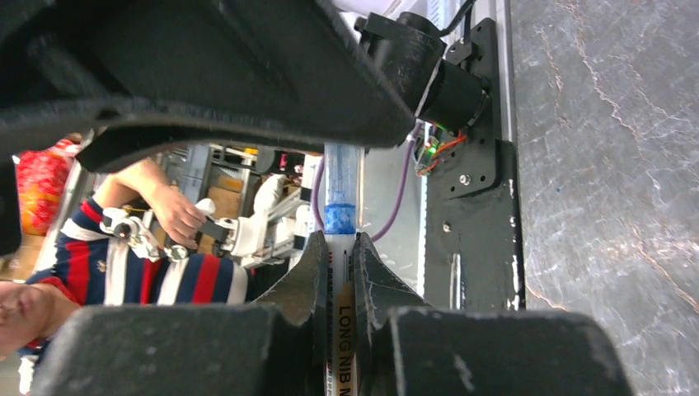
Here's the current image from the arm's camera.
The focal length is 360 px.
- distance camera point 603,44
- Approximately 10.8in.
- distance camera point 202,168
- Approximately 134.3in.
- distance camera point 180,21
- Approximately 3.4in.
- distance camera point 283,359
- Approximately 1.3in.
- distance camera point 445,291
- Approximately 14.1in.
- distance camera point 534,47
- Approximately 13.1in.
